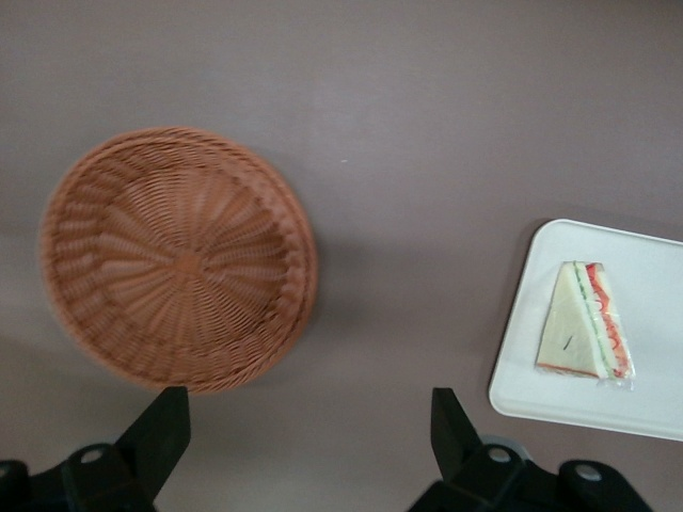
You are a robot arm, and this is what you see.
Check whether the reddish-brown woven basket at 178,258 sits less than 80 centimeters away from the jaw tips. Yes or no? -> yes
